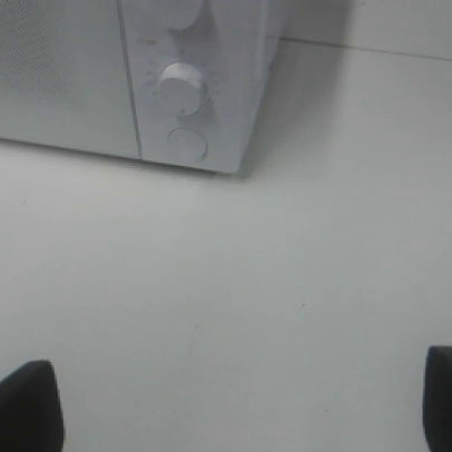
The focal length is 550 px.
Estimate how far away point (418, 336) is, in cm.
43.1
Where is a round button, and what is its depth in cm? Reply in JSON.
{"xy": [182, 89], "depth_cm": 43.1}
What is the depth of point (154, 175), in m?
0.519
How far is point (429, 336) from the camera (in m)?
0.432
